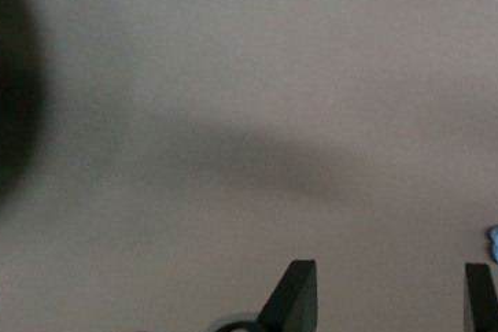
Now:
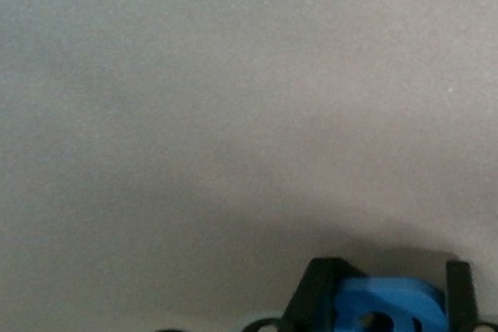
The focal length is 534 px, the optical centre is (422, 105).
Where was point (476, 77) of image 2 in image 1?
out of view
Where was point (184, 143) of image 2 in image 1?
[407, 152]
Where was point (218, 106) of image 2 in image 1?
[427, 129]
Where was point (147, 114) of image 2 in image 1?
[385, 137]
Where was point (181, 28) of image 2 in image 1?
[404, 85]
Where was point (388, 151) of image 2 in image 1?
out of view
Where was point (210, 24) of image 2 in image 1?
[421, 82]
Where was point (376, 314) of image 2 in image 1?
out of view
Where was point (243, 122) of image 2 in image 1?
[442, 137]
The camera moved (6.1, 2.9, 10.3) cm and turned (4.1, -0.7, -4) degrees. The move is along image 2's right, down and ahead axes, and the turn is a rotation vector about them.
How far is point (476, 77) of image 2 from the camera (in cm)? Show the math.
Match in image 1: out of view, so can't triangulate
Depth ≈ 15.2 cm
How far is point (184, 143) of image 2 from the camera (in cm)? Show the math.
Match in image 1: (407, 152)
Lens distortion: small
With the camera's turn undone = (407, 152) rotated by (-4.1, 0.7, 4) degrees = (409, 190)
Parallax in x = 409 - 184 = 225 px
Pixels from centre = 409 - 422 = -13 px
Depth = (focal length * move right - pixels from centre * move ahead) / parallax = (534 * 6.1 - (-13) * 10.3) / 225 = (3257.4 - (-133.9)) / 225 = 3391.3 / 225 = 15.1 cm
